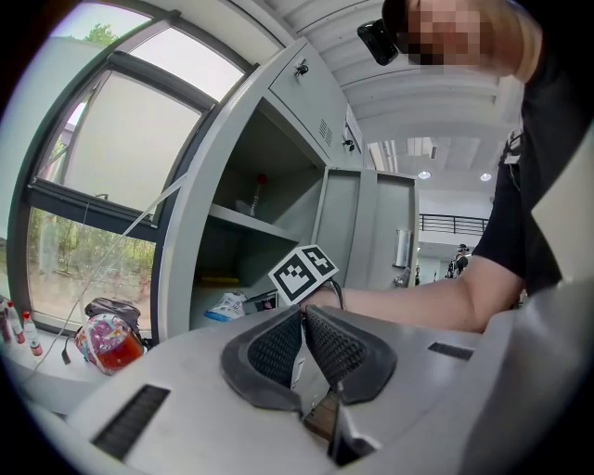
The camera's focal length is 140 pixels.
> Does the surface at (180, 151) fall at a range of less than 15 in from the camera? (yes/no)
no
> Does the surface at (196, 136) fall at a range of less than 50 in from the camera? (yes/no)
yes
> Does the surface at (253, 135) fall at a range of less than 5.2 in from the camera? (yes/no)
no
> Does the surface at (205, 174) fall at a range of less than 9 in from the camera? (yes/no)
yes
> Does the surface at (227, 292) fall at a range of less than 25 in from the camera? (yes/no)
yes
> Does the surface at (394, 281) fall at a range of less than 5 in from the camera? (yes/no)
no
